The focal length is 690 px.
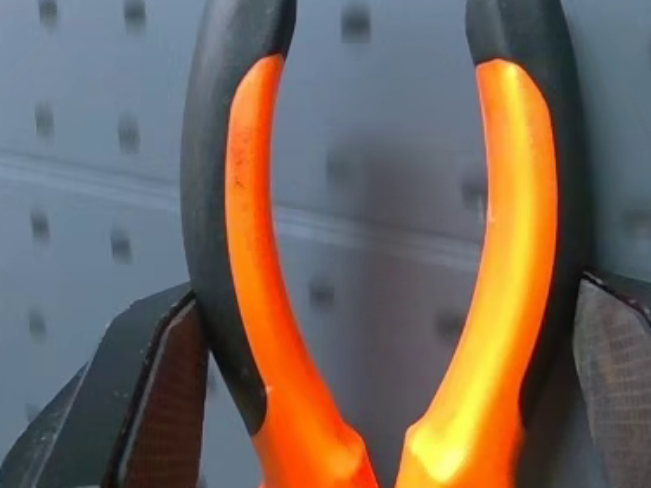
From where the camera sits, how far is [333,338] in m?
0.126

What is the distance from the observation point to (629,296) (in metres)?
0.084

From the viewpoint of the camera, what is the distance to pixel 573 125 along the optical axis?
9.2 centimetres

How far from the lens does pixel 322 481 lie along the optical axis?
91 millimetres

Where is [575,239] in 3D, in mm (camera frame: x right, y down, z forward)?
(34, -1, 93)

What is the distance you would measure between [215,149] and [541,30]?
4.6 centimetres

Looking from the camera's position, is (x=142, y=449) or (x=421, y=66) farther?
(x=421, y=66)

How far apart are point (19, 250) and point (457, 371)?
10.7 centimetres

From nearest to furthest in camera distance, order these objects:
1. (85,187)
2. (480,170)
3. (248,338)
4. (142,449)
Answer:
(142,449) → (248,338) → (480,170) → (85,187)

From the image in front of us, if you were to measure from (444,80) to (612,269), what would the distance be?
0.040 meters

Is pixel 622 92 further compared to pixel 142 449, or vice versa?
pixel 622 92

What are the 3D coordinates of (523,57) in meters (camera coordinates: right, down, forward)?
(0.026, -0.025, 0.090)

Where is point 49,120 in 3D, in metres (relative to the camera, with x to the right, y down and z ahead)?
(-0.059, -0.026, 0.145)

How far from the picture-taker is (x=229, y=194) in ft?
0.288

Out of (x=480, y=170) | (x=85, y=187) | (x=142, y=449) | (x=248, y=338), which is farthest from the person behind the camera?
(x=85, y=187)

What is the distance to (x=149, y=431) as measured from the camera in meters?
0.071

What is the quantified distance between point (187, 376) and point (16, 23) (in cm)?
10.0

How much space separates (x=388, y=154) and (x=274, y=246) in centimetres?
3.6

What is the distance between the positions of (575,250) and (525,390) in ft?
0.067

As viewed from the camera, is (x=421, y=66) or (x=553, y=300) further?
(x=421, y=66)

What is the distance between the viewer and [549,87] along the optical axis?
90 millimetres

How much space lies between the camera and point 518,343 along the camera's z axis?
0.294 ft

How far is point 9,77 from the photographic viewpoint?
0.148 metres
